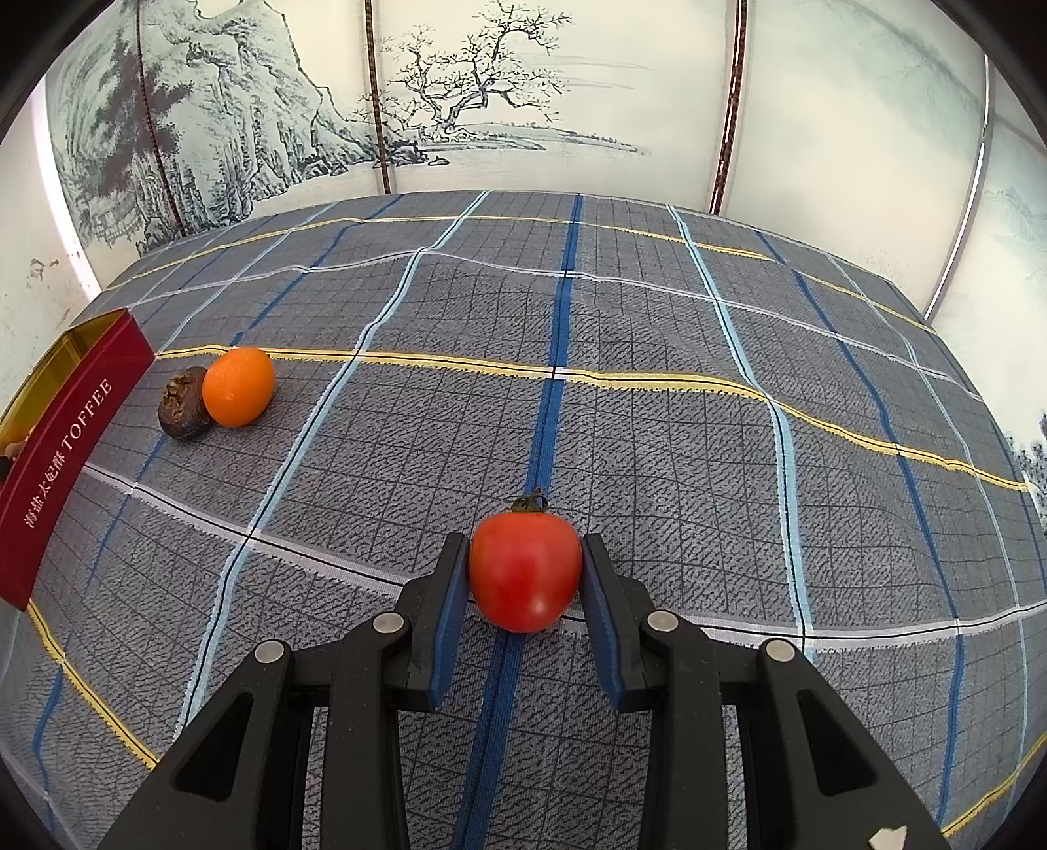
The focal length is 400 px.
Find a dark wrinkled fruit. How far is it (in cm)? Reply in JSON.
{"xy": [183, 417], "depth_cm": 14.9}
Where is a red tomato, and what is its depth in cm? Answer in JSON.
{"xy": [525, 556], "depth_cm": 9.9}
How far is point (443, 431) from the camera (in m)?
0.162
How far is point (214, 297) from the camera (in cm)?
26.7
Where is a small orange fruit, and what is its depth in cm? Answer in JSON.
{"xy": [241, 379], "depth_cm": 15.0}
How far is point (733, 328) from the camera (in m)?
0.215
